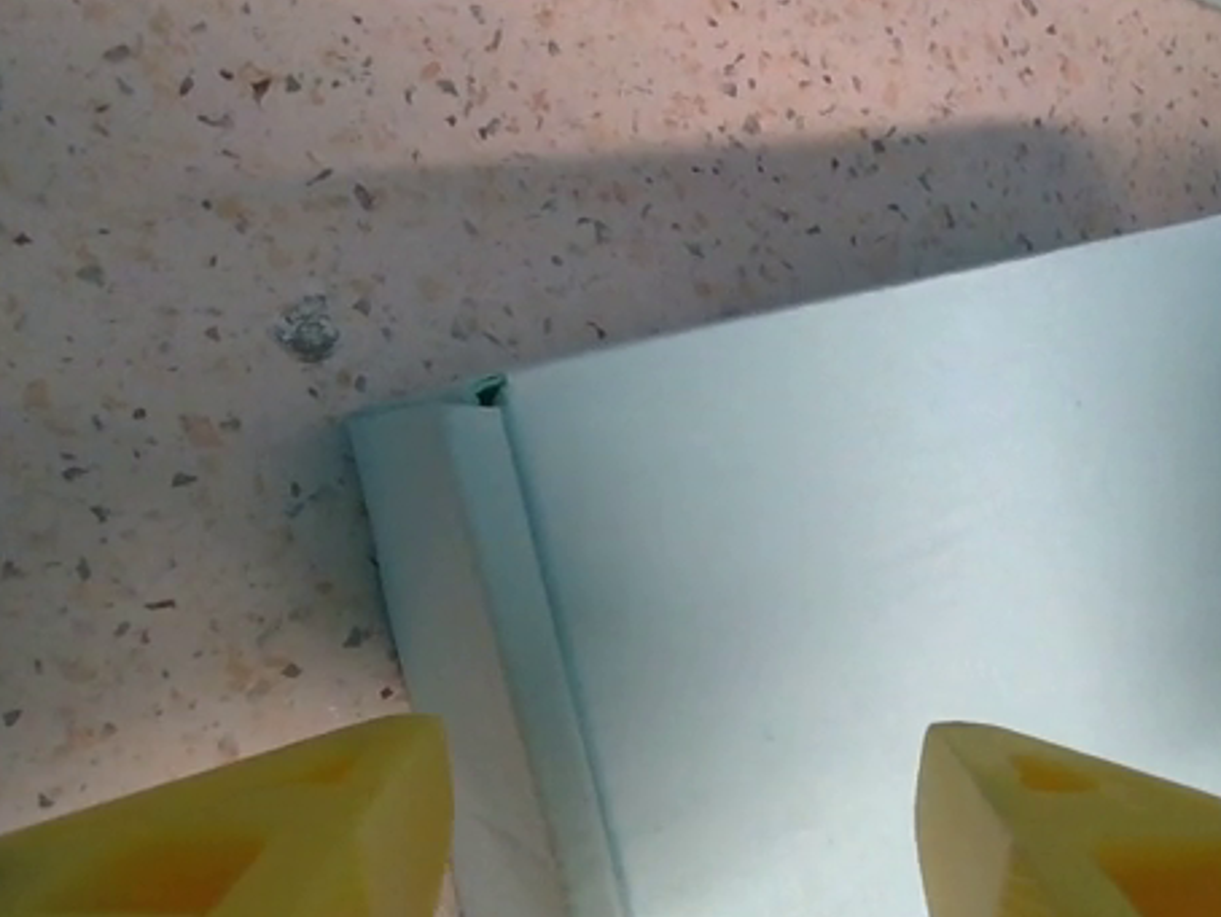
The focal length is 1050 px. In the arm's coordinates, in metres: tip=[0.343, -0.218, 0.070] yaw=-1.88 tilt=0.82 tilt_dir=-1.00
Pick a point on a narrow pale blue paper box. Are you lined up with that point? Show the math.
Narrow pale blue paper box: at (703, 566)
Spot straight below the gripper: (585, 738)
Offset right in the picture ≈ 0.014 m
Offset up in the picture ≈ 0.017 m
Picture right, in the arm's axes = (cos(yaw), sin(yaw)) = (cos(-1.88), sin(-1.88)) = (-0.304, -0.953)
Picture up, in the arm's axes = (-sin(yaw), cos(yaw)) = (0.953, -0.304)
Move = offset right × picture right + offset up × picture up = 0.014 × (-0.304, -0.953) + 0.017 × (0.953, -0.304) = (0.012, -0.019) m
Goal = tip + move = (0.343, -0.218) + (0.012, -0.019) = (0.355, -0.237) m
Length of the move = √(0.012² + (-0.019)²) = 0.022 m
Lined up (within 0.02 m)? 0.022 ≥ 0.02, so no
